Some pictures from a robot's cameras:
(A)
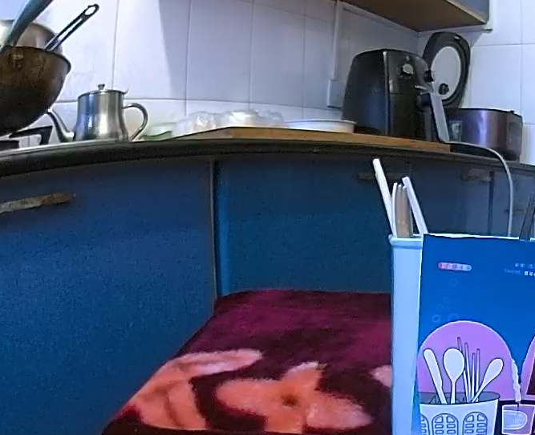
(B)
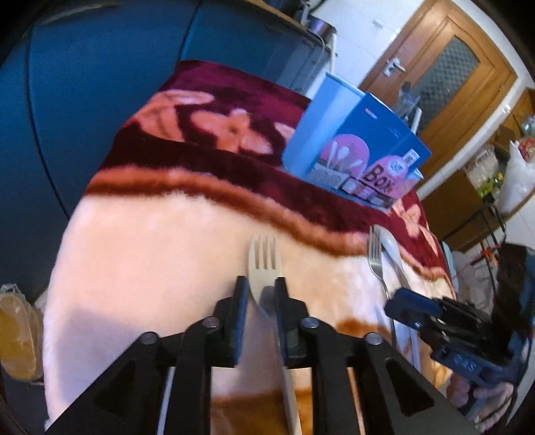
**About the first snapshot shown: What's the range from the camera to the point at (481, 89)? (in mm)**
1639mm

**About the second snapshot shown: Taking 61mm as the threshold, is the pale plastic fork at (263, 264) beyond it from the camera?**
yes

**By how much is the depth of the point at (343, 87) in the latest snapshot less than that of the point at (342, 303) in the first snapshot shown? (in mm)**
392mm

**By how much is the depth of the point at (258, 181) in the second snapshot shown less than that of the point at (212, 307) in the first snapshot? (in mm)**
509mm

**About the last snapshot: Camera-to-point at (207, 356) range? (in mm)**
62mm

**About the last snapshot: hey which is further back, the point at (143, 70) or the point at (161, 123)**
the point at (143, 70)

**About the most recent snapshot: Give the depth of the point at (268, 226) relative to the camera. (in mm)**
158mm

